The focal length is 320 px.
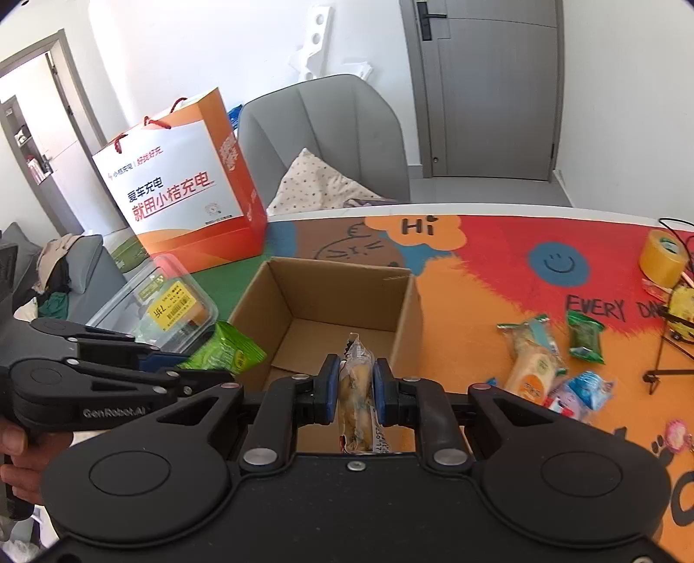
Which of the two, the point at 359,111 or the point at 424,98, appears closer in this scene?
the point at 359,111

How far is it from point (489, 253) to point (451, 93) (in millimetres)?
1555

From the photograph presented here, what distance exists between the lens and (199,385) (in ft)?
0.57

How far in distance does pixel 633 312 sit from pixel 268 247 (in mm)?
568

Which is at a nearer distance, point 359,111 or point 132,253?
point 359,111

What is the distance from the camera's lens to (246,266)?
1.663 ft

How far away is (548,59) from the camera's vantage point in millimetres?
1205

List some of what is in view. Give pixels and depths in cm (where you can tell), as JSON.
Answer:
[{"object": "open cardboard box", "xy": [408, 312], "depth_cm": 26.5}, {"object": "orange-white paper bag", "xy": [182, 191], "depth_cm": 41.1}, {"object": "green snack packet", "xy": [226, 353], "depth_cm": 20.7}, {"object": "yellow tape roll", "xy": [664, 258]}, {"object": "grey chair", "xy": [330, 139], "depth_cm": 88.5}, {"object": "clear-wrapped yellow pastry", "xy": [356, 386]}]

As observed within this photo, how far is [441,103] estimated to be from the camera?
1594 millimetres

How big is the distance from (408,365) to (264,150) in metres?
0.77

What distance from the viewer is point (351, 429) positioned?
0.11 metres

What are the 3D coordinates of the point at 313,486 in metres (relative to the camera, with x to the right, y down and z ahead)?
(-0.008, 0.035, 0.049)

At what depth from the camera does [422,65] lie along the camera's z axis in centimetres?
144.3

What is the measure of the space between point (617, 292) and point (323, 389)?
17.16 inches

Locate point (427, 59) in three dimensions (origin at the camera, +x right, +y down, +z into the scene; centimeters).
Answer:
(38.6, -123.0, 141.1)

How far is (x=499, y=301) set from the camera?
1.220 ft

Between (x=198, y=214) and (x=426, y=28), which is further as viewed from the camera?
(x=426, y=28)

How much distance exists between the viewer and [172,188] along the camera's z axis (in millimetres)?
405
